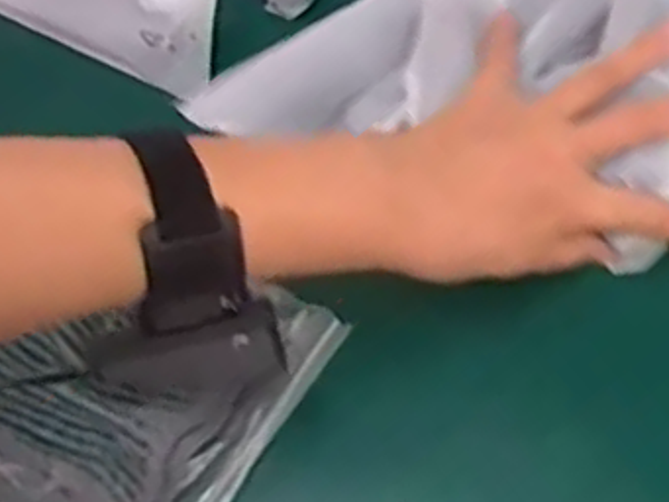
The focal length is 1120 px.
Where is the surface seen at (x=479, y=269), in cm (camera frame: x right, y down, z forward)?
(6.1, 0.8, 47.1)

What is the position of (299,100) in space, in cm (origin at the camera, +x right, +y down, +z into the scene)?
(-1.7, -7.3, 54.9)

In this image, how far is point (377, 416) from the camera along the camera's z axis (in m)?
0.493

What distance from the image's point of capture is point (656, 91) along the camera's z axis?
0.480m

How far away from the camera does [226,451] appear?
19.22 inches

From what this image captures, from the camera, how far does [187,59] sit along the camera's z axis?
0.578 metres

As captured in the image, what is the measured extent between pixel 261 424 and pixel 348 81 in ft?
0.563

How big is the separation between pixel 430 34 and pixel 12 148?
0.226 metres

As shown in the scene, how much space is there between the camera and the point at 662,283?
1.625 feet

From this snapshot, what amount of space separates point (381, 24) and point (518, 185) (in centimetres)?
13.4

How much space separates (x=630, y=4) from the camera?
0.510 meters

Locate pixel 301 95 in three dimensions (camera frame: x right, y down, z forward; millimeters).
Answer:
(-16, -76, 550)

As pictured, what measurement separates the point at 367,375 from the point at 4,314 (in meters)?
0.167

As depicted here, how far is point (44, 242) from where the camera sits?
1.285 feet

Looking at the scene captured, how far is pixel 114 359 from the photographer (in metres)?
0.448

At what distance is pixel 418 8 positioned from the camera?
54.9cm

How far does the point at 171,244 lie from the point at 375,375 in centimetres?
13.4

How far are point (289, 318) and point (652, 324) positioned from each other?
0.527 ft
